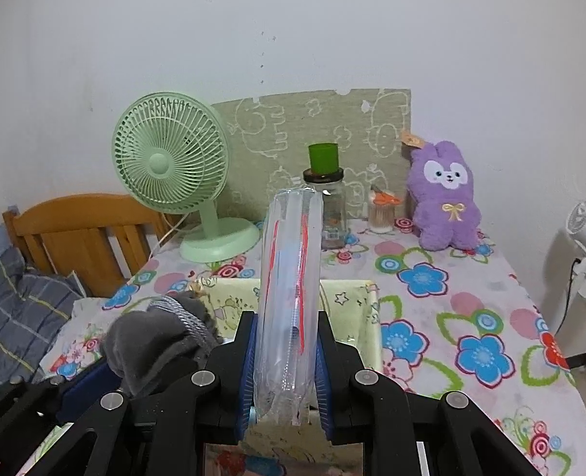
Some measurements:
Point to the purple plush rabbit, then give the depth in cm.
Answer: <444, 200>, 48.4 centimetres
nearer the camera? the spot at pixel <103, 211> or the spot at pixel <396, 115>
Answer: The spot at pixel <396, 115>
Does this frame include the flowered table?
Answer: Yes
